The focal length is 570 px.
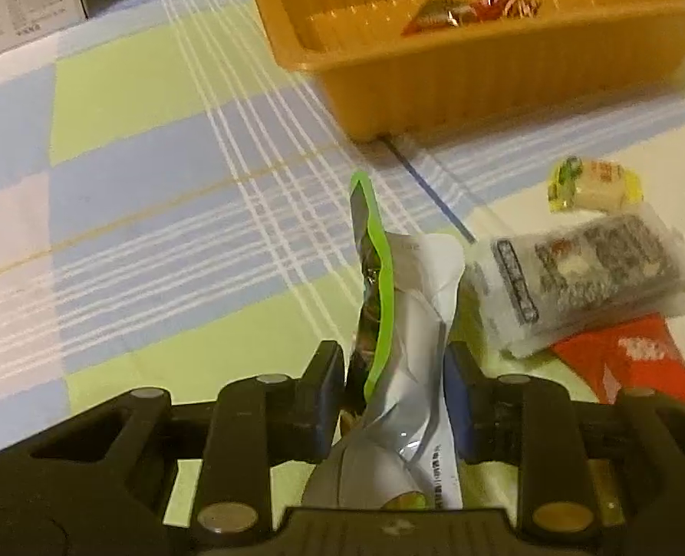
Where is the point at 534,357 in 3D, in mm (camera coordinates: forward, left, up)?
(195, -67, -29)

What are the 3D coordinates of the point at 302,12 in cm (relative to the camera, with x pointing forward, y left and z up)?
(37.0, 3.1, 18.4)

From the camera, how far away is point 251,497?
70mm

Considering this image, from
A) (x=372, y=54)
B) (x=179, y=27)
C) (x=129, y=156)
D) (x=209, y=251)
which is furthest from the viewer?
(x=179, y=27)

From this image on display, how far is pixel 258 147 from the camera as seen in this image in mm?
288

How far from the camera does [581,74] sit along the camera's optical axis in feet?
0.875

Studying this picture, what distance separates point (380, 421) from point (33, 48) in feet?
1.461

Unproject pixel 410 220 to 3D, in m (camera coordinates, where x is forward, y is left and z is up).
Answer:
(0.246, -0.029, 0.025)

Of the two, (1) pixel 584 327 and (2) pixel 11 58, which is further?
(2) pixel 11 58

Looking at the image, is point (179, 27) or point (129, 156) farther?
point (179, 27)

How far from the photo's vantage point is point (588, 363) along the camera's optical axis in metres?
0.173

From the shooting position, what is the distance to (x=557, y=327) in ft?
0.587

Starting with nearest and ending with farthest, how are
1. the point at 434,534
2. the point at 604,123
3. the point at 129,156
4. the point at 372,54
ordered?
the point at 434,534 → the point at 372,54 → the point at 604,123 → the point at 129,156

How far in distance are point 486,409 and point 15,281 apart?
0.233 m

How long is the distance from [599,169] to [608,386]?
11.5 centimetres

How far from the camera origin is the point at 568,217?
0.234 m

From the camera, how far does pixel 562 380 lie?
0.188 metres

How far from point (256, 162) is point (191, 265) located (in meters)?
0.069

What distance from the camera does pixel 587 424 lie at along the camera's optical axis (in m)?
0.087

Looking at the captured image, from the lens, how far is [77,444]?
82 millimetres

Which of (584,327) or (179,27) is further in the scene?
(179,27)

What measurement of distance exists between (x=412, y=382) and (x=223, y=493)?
0.076 meters

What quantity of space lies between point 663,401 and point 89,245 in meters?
0.245
